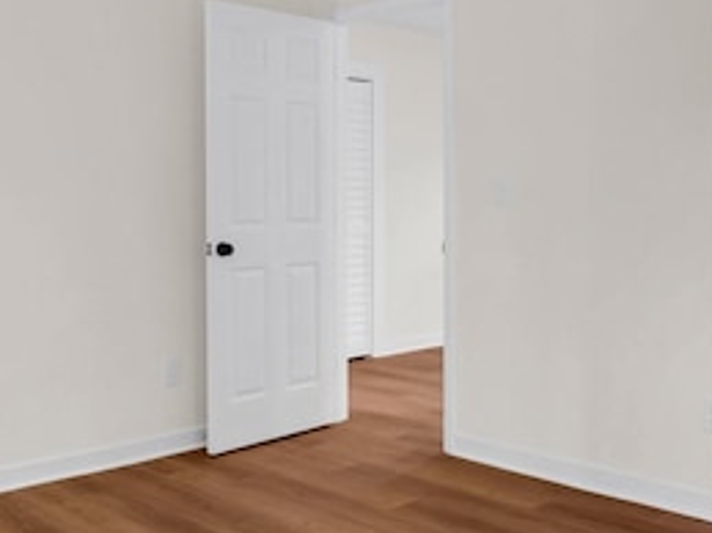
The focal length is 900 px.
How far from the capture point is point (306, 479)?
12.9ft

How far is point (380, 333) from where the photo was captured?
686 cm

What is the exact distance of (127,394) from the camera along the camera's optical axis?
4.19m

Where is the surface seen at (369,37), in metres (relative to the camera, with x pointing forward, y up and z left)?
(6.59, 1.73, -0.11)

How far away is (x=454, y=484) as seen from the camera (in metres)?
3.82

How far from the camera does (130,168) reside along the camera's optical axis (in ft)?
13.5

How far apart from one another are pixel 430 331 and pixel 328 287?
2.71m

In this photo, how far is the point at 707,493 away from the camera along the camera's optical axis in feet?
11.0

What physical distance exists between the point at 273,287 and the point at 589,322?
1.59 m

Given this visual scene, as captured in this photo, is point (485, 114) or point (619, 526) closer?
point (619, 526)

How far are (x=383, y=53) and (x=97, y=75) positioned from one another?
10.3ft

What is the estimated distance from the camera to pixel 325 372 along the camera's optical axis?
4750 mm

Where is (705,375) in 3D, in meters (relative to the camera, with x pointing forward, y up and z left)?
(3.34, -0.40, -1.31)

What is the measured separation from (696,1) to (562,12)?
612mm

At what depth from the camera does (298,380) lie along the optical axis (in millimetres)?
4625

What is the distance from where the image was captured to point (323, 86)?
15.2 ft

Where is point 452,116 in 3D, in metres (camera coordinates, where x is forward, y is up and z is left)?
(4.14, 0.71, -0.45)

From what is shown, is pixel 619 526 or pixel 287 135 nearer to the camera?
pixel 619 526

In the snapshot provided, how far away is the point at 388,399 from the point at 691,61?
284 centimetres

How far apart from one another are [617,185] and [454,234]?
88cm

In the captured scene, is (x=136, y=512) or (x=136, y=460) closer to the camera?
(x=136, y=512)
